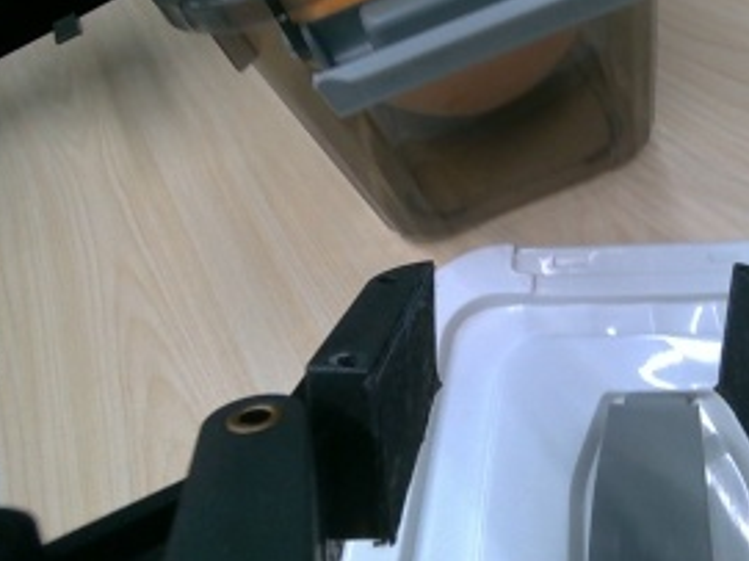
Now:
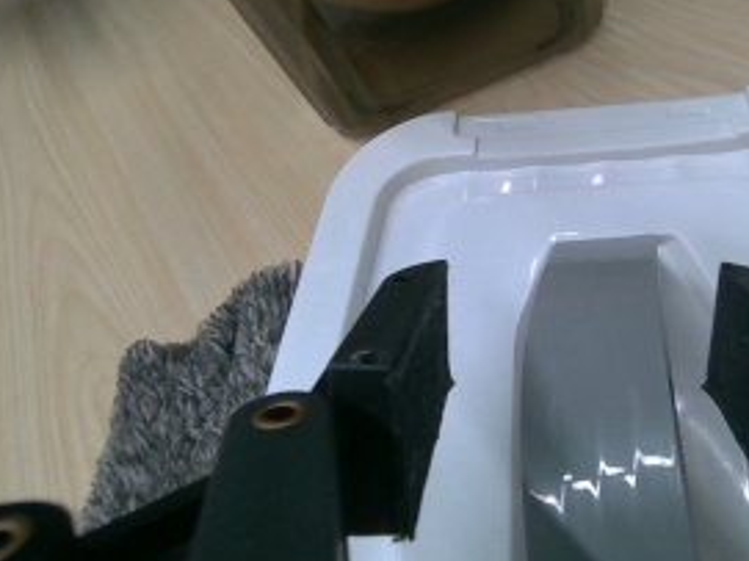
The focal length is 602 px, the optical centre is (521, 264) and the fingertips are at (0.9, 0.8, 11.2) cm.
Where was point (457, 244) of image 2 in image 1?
[517, 381]
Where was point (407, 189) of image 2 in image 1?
[470, 320]
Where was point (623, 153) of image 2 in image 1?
[668, 297]
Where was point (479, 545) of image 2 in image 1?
out of view
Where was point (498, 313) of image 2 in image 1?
[556, 458]
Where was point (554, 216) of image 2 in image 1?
[605, 364]
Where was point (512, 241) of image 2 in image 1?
[568, 387]
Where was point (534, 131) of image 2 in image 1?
[586, 269]
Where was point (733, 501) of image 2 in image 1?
out of view
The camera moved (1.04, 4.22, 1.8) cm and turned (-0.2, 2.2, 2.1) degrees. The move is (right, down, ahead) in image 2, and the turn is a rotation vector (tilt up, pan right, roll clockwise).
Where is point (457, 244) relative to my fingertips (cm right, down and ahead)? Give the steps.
Same point in image 1: (517, 381)
Lens distortion: small
With the camera's turn undone = (517, 381) rotated by (0.2, -2.2, -2.1) degrees = (498, 379)
Disparity in y = 379 - 244 = 135 px
Pixels from centre = 379 - 264 = 115 px
Depth = (focal length × move down - pixels from centre × move ahead) / disparity = (602 × 4.22 - 115 × 1.8) / 135 = (2540.44 - 207) / 135 = 2333.44 / 135 = 17.3 cm
Right of the camera = (x - centre x) × depth / focal length = (457 - 521) × 17.3 / 602 = -1.8 cm
Down from the camera = (y - centre y) × depth / focal length = (244 - 264) × 17.3 / 602 = -0.6 cm
From the fingertips = (right, down, depth) - fingertips = (-1.8, -0.6, 17.3) - (0.9, 0.8, 11.2) = (-2.7, -1.4, 6.1) cm
Would closing now pinch that exact spot? no
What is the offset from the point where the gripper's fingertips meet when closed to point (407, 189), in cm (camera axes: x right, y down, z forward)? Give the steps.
Same point in image 1: (470, 320)
Lens distortion: small
With the camera's turn undone = (470, 320) rotated by (0.2, -2.2, -2.1) degrees = (449, 320)
Disparity in y = 320 - 189 = 131 px
Pixels from centre = 320 - 264 = 56 px
Depth = (focal length × move down - pixels from centre × move ahead) / disparity = (602 × 4.22 - 56 × 1.8) / 131 = (2540.44 - 100.8) / 131 = 2439.64 / 131 = 18.6 cm
Right of the camera = (x - centre x) × depth / focal length = (407 - 521) × 18.6 / 602 = -3.5 cm
Down from the camera = (y - centre y) × depth / focal length = (189 - 264) × 18.6 / 602 = -2.3 cm
From the fingertips = (right, down, depth) - fingertips = (-3.5, -2.3, 18.6) - (0.9, 0.8, 11.2) = (-4.4, -3.1, 7.4) cm
Would closing now pinch that exact spot? no
